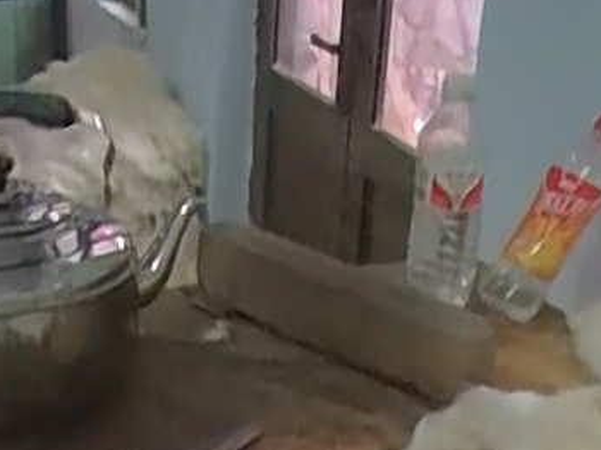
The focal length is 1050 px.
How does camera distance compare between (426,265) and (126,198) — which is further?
(126,198)

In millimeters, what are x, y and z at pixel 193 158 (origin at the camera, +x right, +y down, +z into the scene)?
(-251, -155, 2474)

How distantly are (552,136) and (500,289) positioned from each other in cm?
16.0

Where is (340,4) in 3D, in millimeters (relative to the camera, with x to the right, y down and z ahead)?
(96, -522, 2500)

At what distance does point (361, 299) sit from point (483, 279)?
0.726 ft

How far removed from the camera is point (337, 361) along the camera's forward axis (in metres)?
0.89

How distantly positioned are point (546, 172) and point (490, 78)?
11.0cm

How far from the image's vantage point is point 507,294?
1.01m

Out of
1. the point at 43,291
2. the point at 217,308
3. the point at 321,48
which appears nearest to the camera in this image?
the point at 43,291

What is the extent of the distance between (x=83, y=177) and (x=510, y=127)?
1.68m

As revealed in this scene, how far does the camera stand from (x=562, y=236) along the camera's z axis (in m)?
1.02

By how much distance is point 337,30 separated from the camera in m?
2.55

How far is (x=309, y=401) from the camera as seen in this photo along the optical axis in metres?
0.83

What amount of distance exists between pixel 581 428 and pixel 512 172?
0.39 metres

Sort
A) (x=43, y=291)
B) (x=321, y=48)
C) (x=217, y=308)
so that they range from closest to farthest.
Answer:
(x=43, y=291)
(x=217, y=308)
(x=321, y=48)

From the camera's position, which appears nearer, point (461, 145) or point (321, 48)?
point (461, 145)

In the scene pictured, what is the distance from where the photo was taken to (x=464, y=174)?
1034mm

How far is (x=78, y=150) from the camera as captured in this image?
2.53 meters

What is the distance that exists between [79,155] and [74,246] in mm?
1749

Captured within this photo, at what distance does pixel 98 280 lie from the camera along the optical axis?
785 millimetres

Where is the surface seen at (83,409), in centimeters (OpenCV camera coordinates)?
(-16.2, 13.8, 78.2)

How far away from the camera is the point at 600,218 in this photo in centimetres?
108.6

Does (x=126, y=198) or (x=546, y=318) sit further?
(x=126, y=198)
